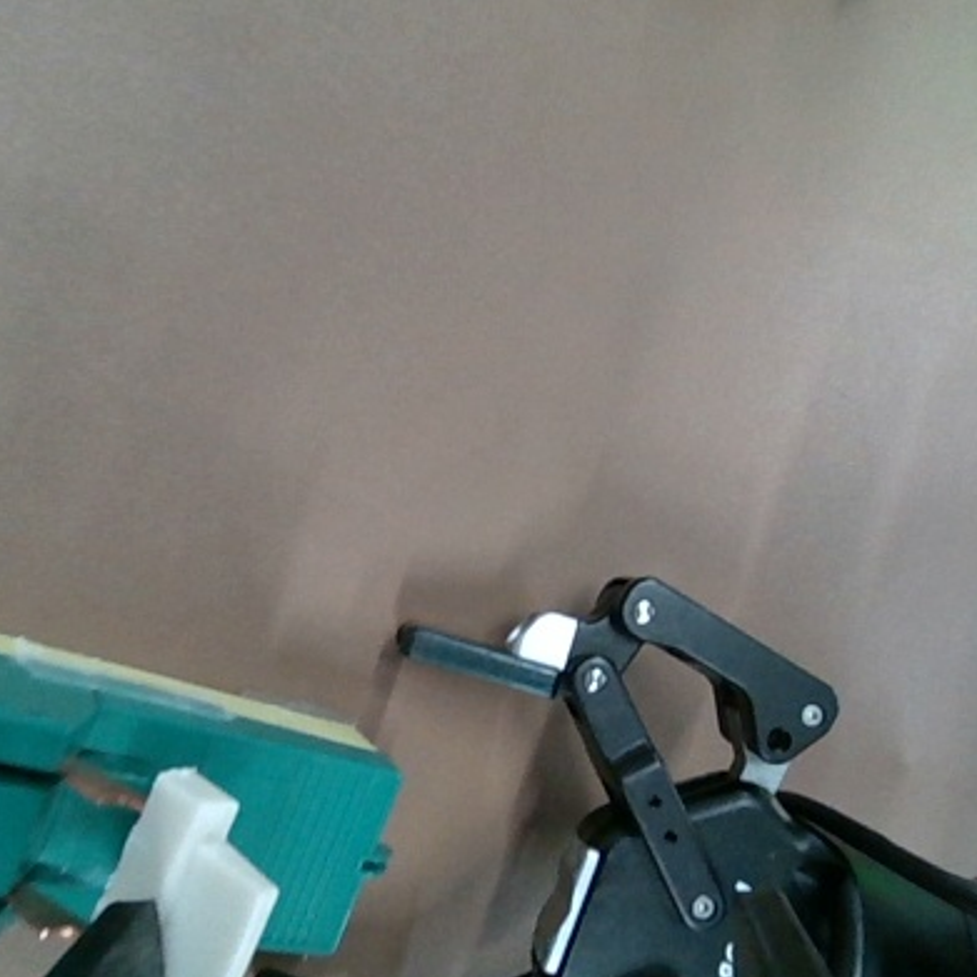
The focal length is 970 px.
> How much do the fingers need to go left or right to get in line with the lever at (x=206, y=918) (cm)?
left: 3.6
